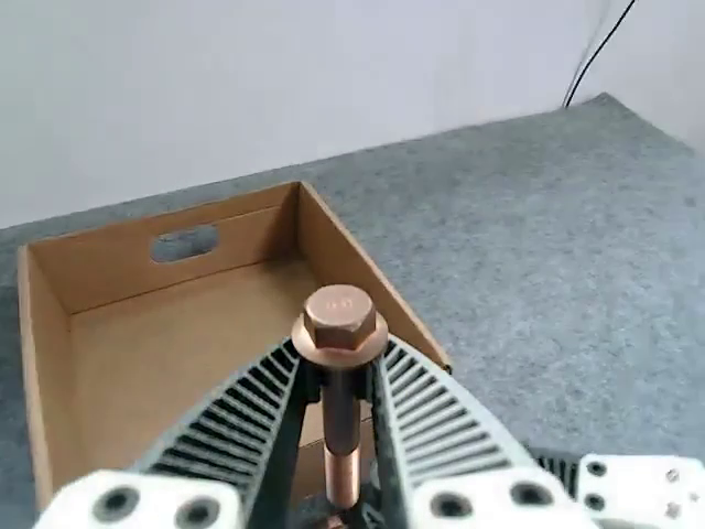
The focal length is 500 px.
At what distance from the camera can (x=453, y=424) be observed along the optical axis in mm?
89

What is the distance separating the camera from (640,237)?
456mm

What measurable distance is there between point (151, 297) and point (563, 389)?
290 mm

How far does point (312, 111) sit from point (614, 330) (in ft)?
1.06

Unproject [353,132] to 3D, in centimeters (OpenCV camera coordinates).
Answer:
(0.1, -13.8, 51.9)

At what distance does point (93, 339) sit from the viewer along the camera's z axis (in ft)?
1.08

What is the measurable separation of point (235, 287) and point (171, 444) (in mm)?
295

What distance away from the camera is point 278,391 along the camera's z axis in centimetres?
10.4

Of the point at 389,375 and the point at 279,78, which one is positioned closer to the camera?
the point at 389,375

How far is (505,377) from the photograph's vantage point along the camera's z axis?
1.068 ft

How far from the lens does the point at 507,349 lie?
1.127 feet

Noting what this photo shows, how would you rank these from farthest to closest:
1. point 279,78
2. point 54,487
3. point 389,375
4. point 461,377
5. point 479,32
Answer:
point 479,32 > point 279,78 > point 461,377 > point 54,487 > point 389,375

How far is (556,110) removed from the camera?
667mm

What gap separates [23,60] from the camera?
34.0 cm

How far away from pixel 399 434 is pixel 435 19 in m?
0.49

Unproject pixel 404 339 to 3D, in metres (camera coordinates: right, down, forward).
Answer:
(0.030, 0.043, 0.284)

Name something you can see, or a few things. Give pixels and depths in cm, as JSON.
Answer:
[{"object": "copper bolt", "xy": [340, 323], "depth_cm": 10.8}]

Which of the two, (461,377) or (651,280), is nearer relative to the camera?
(461,377)
